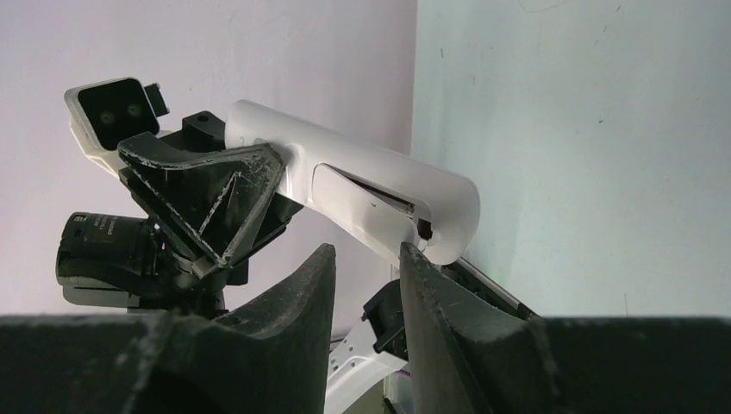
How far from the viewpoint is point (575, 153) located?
0.331 metres

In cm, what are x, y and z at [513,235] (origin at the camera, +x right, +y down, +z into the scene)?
(16.4, 3.0, 42.0)

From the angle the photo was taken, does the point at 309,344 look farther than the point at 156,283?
No

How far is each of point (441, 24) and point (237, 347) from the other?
0.561 meters

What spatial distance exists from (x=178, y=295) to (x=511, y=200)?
13.67 inches

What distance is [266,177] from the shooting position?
18.2 cm

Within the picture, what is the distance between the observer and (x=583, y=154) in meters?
0.323

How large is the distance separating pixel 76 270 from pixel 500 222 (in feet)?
1.336

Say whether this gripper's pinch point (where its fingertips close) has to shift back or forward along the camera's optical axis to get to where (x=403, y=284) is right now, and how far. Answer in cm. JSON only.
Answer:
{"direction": "back", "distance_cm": 2.8}

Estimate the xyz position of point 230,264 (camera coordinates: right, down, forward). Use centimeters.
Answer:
(-8.1, 3.3, 21.8)

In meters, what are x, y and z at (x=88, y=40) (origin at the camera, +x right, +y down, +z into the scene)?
(-0.392, -0.235, 0.513)

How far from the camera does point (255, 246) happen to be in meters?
0.233

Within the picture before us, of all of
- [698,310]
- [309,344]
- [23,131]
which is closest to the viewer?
[309,344]

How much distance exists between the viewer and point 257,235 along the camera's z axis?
0.236 meters

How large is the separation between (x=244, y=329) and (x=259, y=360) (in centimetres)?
2.2

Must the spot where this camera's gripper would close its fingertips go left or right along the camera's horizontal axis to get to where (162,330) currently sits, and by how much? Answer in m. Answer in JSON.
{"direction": "left", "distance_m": 0.018}

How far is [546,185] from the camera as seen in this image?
36.5 cm

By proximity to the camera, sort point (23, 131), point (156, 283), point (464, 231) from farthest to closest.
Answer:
point (23, 131), point (156, 283), point (464, 231)

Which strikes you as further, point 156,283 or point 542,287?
point 542,287

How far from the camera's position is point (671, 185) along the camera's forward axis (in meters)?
0.257

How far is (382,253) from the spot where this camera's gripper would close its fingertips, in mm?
16

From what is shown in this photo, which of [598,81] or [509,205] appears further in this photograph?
[509,205]

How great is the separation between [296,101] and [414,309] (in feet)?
1.924

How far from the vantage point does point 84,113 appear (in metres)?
0.235

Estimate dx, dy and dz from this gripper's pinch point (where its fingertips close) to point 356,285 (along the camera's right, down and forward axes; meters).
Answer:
(-0.025, 0.144, 0.634)

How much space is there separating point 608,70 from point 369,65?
1.399 feet

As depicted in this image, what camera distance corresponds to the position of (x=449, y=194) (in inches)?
5.98
